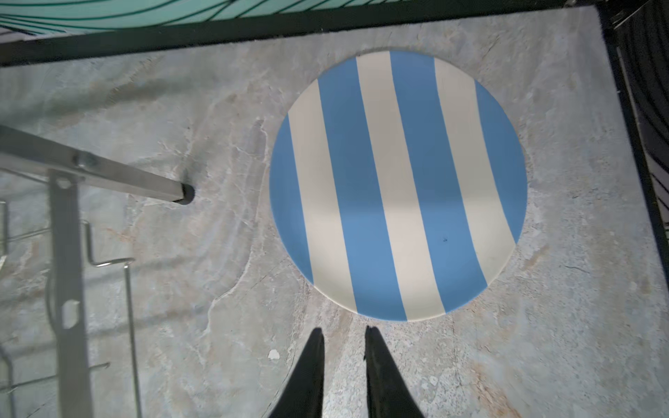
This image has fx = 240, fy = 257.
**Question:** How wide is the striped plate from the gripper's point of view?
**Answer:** Approx. 8.0 inches.

